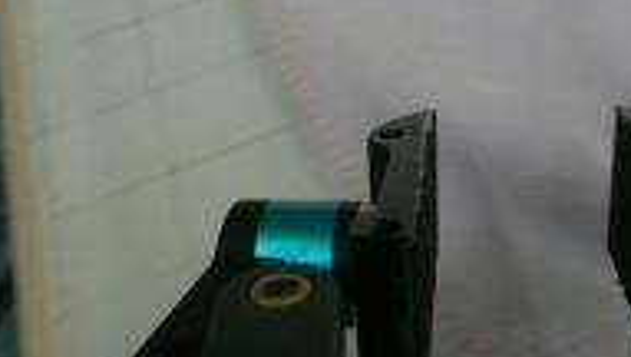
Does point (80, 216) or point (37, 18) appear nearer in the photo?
point (80, 216)

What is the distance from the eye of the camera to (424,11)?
14.1 cm

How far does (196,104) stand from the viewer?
145 millimetres

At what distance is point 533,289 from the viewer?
112mm

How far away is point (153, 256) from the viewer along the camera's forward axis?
0.132 metres

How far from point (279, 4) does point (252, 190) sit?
0.138 ft

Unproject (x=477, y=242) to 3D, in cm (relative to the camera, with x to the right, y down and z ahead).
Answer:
(2.7, 1.1, 11.8)

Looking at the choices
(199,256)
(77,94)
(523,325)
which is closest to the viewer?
(523,325)

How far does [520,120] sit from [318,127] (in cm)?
3.7

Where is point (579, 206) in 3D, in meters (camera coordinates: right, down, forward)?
(0.045, 0.005, 0.116)

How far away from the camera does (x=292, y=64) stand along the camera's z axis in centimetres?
14.3

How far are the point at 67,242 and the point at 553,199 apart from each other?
3.38 inches

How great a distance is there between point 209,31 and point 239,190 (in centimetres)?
3.8

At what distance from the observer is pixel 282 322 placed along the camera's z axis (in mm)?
67

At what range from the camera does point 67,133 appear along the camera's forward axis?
0.490 feet

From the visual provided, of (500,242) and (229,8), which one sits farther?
(229,8)

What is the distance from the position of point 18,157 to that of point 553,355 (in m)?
0.107

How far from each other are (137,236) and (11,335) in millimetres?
152

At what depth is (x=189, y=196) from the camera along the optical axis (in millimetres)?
136

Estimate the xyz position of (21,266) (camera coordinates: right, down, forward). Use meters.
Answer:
(-0.051, 0.015, 0.140)

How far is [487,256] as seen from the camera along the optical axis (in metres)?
0.116

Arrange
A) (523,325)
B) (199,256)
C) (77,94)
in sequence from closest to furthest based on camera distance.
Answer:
(523,325)
(199,256)
(77,94)

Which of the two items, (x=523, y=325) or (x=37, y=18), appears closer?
(x=523, y=325)
